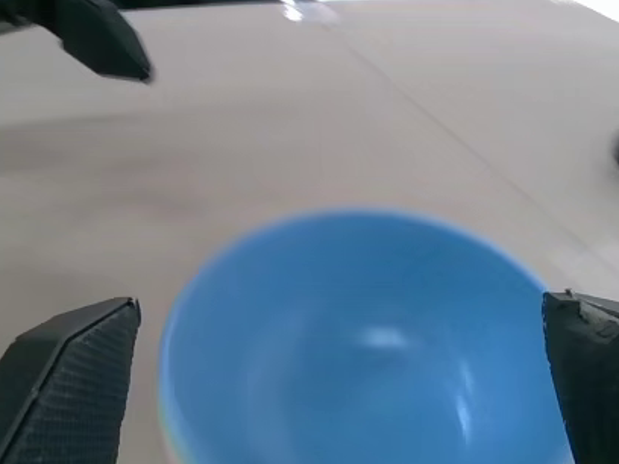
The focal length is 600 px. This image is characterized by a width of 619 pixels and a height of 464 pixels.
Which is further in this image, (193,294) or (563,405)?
(193,294)

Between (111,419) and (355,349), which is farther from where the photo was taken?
(355,349)

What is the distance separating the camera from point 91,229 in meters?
0.34

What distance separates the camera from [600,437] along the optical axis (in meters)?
0.08

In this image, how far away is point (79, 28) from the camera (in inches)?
10.09

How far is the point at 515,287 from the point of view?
9.24 inches

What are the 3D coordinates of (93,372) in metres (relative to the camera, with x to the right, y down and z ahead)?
(-0.030, 0.019, 0.080)

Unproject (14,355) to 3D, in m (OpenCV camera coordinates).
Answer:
(-0.037, 0.016, 0.074)

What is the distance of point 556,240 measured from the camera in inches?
15.24

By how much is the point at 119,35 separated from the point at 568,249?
0.29m

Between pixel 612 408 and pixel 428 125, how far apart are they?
438 mm

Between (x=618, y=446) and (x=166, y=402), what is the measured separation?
0.405 feet

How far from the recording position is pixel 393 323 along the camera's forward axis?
25.9 centimetres

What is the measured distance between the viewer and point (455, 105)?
0.53 meters

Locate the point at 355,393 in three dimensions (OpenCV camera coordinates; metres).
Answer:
(0.019, 0.067, 0.246)

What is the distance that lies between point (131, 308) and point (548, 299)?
70 millimetres

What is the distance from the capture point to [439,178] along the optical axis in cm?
43.3

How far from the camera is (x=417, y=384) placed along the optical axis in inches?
9.83

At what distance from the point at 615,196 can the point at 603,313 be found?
0.40 meters

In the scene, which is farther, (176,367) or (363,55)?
(363,55)

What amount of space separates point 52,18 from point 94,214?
0.393 ft

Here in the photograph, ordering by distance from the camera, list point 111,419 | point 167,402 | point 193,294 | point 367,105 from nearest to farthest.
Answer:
point 111,419 < point 167,402 < point 193,294 < point 367,105

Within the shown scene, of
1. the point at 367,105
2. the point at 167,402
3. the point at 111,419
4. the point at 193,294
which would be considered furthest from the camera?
the point at 367,105
